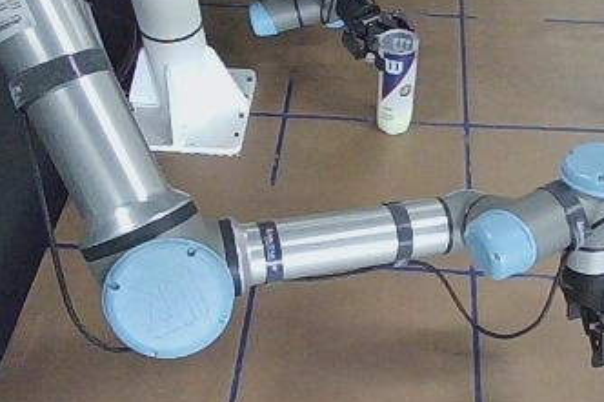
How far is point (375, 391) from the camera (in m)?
1.094
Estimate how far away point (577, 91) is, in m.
1.523
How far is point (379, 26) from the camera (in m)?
1.333
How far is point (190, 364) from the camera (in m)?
1.125
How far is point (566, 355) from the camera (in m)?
1.136
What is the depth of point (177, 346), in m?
0.625
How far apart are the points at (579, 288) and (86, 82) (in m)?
0.609
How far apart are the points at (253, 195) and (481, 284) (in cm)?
48.4
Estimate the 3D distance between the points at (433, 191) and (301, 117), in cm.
35.4
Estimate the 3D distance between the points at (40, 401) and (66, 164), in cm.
62.3
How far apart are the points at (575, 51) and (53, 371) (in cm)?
135.0
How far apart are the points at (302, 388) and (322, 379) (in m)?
0.036
